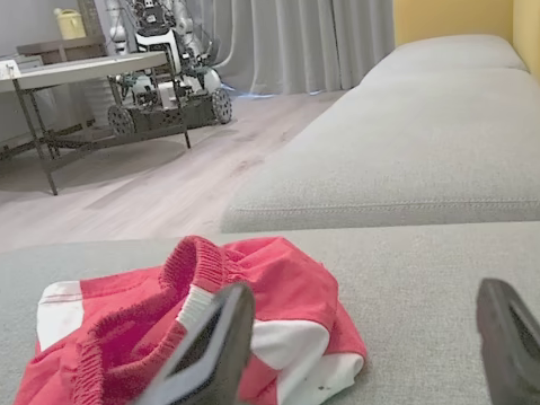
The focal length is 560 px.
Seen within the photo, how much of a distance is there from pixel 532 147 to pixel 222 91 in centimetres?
272.1

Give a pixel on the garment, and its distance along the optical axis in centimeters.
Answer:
(117, 341), 30.3 centimeters

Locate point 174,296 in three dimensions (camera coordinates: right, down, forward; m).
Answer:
(-0.050, 0.051, 0.316)

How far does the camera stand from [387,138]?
3.048ft

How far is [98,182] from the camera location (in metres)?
2.462

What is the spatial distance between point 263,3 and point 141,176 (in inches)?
78.43

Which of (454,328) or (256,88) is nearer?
(454,328)

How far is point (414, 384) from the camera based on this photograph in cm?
31.4

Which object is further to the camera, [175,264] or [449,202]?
[449,202]

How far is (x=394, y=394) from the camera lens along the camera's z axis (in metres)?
0.312

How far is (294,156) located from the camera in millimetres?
947

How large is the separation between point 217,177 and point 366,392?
1.955 metres

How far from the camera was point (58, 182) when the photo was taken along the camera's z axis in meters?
2.571

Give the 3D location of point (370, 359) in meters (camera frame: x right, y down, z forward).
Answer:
(0.063, 0.098, 0.344)

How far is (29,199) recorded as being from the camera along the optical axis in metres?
2.387

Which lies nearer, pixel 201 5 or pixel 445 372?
pixel 445 372

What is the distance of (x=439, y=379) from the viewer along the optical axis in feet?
1.028

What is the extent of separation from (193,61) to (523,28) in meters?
1.867
